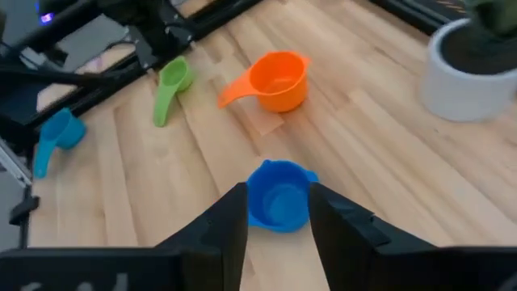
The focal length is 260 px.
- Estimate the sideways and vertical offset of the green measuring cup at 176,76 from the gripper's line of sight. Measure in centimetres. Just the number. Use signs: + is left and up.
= (16.3, 0.7)
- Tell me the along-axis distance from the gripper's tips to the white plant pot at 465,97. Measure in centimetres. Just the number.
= 19.0
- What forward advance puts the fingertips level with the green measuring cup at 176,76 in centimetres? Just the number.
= 41.5
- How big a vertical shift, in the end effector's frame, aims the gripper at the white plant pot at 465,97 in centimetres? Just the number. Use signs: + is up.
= 0.7
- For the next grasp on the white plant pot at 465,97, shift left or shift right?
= right
